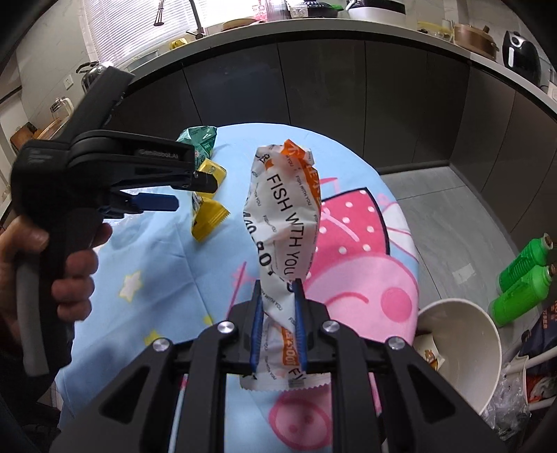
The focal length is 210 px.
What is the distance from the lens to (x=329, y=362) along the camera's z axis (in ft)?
0.211

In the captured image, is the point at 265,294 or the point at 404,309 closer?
the point at 265,294

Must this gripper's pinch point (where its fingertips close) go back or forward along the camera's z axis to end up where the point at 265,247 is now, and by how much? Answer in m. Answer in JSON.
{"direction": "back", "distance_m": 0.025}

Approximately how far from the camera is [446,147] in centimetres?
93.3

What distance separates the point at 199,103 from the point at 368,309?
0.824 meters

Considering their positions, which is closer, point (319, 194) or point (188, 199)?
point (319, 194)

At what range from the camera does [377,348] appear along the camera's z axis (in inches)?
2.68

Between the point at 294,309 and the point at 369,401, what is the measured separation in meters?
0.061

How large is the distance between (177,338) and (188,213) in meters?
0.149

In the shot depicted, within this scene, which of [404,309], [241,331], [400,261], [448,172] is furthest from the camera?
[448,172]

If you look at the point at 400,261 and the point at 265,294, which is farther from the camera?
the point at 400,261

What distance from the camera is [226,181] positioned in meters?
0.268

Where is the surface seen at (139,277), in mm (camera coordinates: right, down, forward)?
(-154, 50, 196)

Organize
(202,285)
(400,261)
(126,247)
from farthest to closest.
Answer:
1. (126,247)
2. (202,285)
3. (400,261)

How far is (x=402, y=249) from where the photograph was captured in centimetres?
16.5

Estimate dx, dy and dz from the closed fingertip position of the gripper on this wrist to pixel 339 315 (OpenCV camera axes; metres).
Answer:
(0.042, 0.024, 0.013)

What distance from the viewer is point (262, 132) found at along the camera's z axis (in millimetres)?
342

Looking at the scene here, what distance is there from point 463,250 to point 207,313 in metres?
1.038

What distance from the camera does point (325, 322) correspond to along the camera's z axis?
80 mm

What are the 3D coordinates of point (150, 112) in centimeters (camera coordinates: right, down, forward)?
(-49.8, -46.4, 62.4)

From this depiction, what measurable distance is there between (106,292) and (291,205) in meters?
0.245

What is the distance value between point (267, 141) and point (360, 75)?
66.2cm

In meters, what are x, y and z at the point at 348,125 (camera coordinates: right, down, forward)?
(0.303, -0.461, 0.816)

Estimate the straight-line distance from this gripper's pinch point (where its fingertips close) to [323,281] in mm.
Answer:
47

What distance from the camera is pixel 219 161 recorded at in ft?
0.999

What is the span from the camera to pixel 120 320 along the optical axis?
0.164 meters

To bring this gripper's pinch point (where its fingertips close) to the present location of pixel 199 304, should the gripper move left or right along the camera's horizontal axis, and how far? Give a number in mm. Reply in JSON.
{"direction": "left", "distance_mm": 69}
